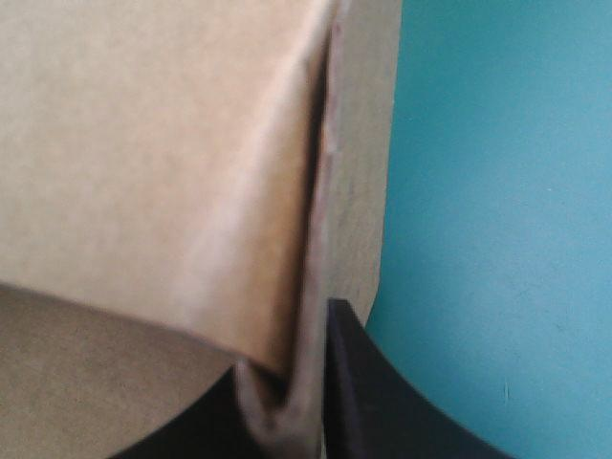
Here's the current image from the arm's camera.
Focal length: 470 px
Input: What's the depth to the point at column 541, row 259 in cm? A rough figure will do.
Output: About 23 cm.
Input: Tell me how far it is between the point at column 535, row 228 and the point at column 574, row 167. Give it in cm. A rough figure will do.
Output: About 4 cm.
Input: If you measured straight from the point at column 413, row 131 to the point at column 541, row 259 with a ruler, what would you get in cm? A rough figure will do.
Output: About 10 cm.
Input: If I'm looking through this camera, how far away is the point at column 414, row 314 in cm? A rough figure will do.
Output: About 24 cm.
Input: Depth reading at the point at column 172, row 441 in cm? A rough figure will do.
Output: About 6 cm.
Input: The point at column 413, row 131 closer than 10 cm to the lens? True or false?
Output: False.
